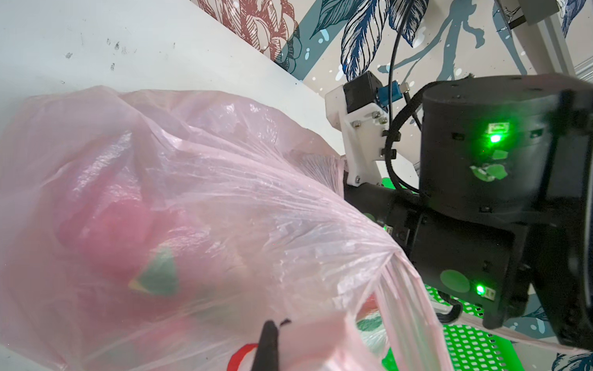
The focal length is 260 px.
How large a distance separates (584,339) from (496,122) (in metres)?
0.11

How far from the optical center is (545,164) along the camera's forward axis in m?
0.13

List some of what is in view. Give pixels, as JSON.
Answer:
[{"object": "magenta dragon fruit", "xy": [129, 238]}]

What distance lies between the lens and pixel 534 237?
14.8cm

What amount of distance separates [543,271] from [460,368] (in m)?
0.39

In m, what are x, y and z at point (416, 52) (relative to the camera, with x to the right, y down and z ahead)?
(0.283, -0.299, 0.653)

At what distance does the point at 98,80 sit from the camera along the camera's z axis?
0.882 feet

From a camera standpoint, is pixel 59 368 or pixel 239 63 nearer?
pixel 59 368

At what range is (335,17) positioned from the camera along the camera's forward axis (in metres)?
0.56

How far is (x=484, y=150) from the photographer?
126mm

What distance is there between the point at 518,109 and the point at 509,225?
0.189ft

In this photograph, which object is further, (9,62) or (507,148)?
(9,62)

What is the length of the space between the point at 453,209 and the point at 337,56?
1.842 feet

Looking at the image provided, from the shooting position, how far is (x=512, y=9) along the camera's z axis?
0.44 meters

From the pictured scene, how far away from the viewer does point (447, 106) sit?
0.426ft

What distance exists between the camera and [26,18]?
0.24m

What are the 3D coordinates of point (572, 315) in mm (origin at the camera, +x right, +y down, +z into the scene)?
(129, 57, 136)

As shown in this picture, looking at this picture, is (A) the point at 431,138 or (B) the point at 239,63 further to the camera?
(B) the point at 239,63
